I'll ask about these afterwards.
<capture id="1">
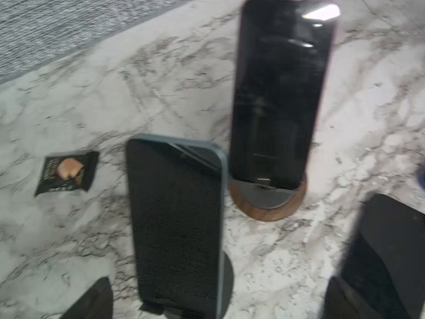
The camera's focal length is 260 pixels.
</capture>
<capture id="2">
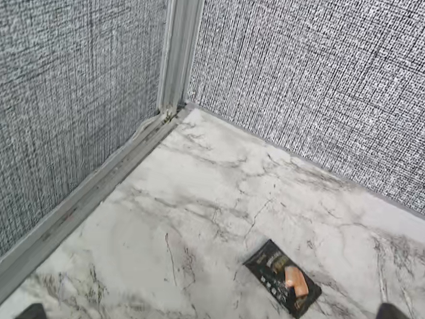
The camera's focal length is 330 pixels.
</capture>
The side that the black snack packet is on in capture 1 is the left.
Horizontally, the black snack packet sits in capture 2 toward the right.
